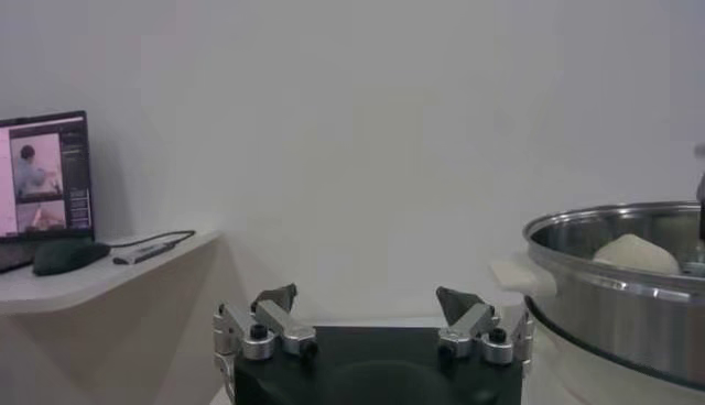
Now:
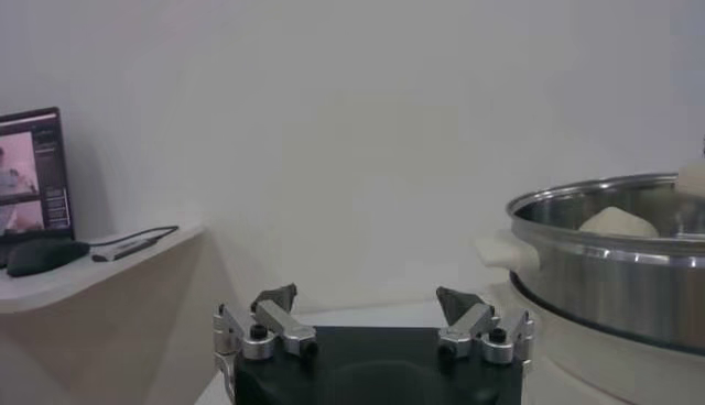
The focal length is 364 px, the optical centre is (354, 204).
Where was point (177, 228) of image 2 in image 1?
[194, 233]
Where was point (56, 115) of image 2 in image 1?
[83, 118]
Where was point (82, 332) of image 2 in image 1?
[96, 330]
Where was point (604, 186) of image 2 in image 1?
[622, 212]
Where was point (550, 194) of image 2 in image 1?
[567, 217]
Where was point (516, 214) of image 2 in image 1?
[532, 238]
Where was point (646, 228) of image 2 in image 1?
[664, 257]
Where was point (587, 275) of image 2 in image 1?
[604, 306]
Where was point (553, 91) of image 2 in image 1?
[572, 112]
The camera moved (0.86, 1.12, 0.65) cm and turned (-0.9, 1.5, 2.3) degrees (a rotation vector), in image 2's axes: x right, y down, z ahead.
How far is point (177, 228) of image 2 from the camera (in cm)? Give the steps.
In image 1: (194, 233)
Lens distortion: small
Corrected for the turn = (194, 233) rotated by (0.9, -1.5, -2.3) degrees = (184, 234)
Parallax in x = 184 - 177 = 7 px, too small to triangulate
Estimated depth ≈ 64.4 cm
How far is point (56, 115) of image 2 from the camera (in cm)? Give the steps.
In image 1: (83, 118)
Lens distortion: small
Corrected for the turn = (83, 118) rotated by (0.9, -1.5, -2.3) degrees = (63, 122)
Parallax in x = 63 - 56 = 7 px, too small to triangulate
Estimated depth ≈ 68.0 cm
